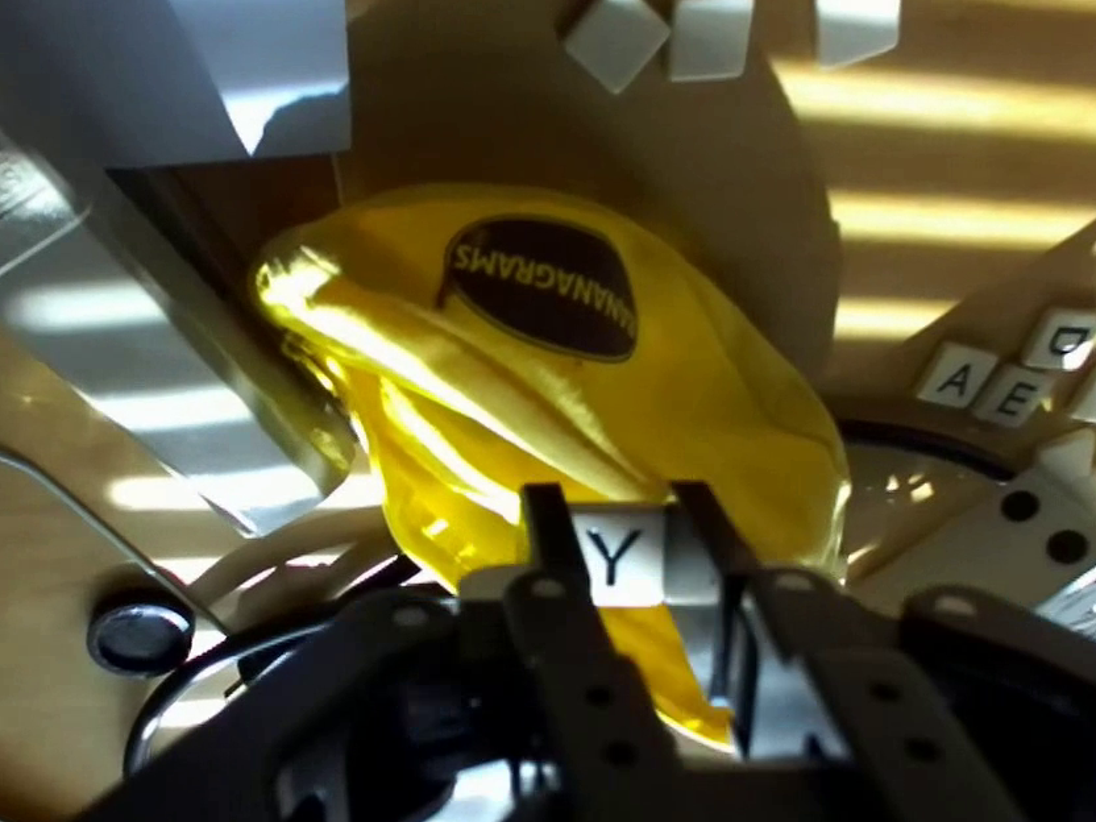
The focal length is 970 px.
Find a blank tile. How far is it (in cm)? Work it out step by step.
Location: (618, 34)
Edges: (588, 10), (648, 61)
Apparent size = sqrt((648 - 588)^2 + (61 - 10)^2) = 79 px
Physical size: about 1.8 cm
Distance = focal length * physical size / apparent size = 970 * 1.8 / 79 = 22.1 cm
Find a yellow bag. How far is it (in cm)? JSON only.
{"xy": [530, 351], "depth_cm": 20.8}
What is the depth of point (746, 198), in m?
0.25
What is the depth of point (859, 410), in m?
0.29
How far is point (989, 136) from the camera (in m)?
0.25
